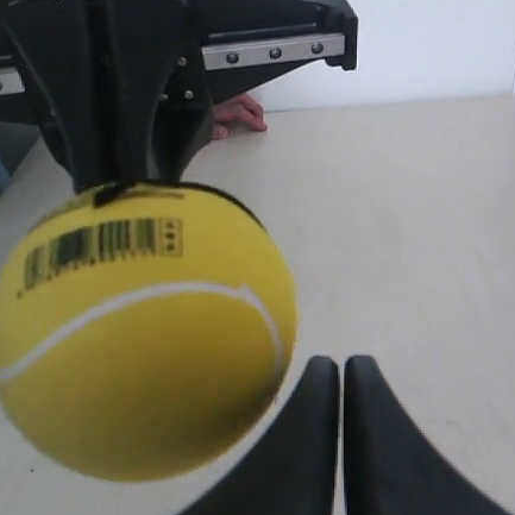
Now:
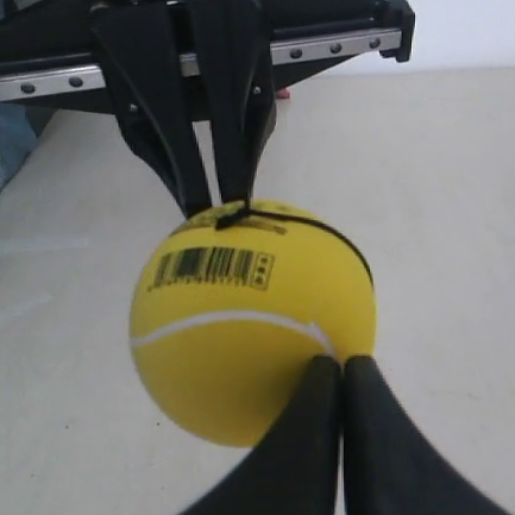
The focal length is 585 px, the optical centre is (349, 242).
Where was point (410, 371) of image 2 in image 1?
hidden
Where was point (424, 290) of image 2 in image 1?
[399, 315]
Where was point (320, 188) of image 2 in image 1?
[295, 217]
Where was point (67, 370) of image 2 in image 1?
hidden
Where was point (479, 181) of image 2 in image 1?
[454, 206]
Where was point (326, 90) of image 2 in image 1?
[302, 123]
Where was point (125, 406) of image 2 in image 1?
hidden
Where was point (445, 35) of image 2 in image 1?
[417, 66]
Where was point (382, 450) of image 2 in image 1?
on the gripper
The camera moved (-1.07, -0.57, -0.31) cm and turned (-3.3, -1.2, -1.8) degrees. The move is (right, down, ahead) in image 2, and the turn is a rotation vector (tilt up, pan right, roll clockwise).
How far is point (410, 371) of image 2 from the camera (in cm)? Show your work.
Match in image 1: hidden, so can't triangulate
Estimated depth ≈ 37.7 cm
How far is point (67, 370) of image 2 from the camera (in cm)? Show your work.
Match in image 1: hidden, so can't triangulate
Estimated depth ≈ 37.8 cm
